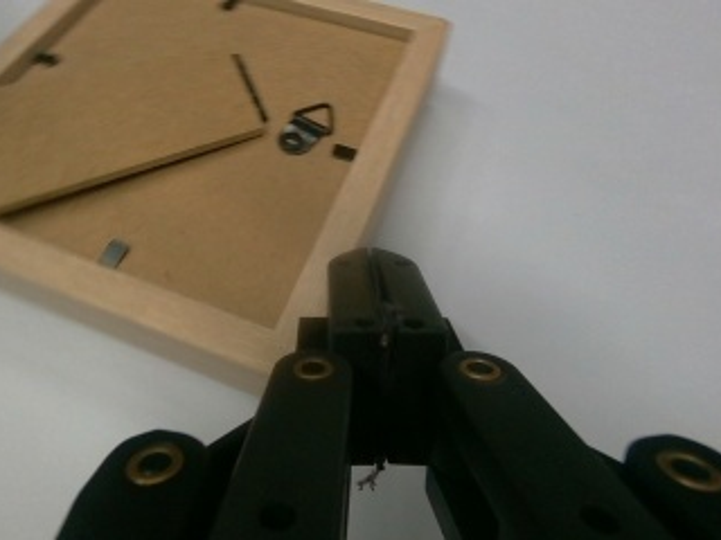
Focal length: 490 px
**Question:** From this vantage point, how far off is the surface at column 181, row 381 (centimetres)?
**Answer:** 12.1 centimetres

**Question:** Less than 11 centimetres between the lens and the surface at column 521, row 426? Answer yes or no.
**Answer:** yes

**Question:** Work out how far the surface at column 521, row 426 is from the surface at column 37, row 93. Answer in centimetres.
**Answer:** 14.4 centimetres

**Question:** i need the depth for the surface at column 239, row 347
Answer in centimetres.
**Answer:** 9.5 centimetres

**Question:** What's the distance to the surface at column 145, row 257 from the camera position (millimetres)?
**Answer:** 109 millimetres

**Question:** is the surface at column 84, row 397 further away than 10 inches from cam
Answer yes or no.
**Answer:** no

